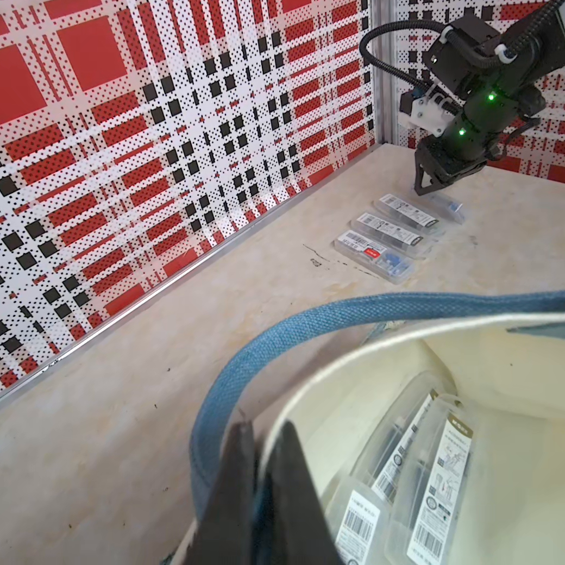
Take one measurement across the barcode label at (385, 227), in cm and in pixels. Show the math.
Physical size ~ 10.7 cm
Endpoints: (359, 216), (418, 242)
Size in pixels = sqrt((418 - 359)**2 + (242 - 216)**2) = 64 px
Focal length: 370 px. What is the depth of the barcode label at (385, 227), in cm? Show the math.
Distance from the camera = focal length * physical size / size in pixels = 370 * 10.7 / 64 = 61.9 cm
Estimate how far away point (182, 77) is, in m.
0.583
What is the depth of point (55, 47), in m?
0.464
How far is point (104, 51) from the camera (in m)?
0.501
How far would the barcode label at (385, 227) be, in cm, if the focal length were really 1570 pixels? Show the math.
Distance from the camera = focal length * physical size / size in pixels = 1570 * 10.7 / 64 = 262.5 cm
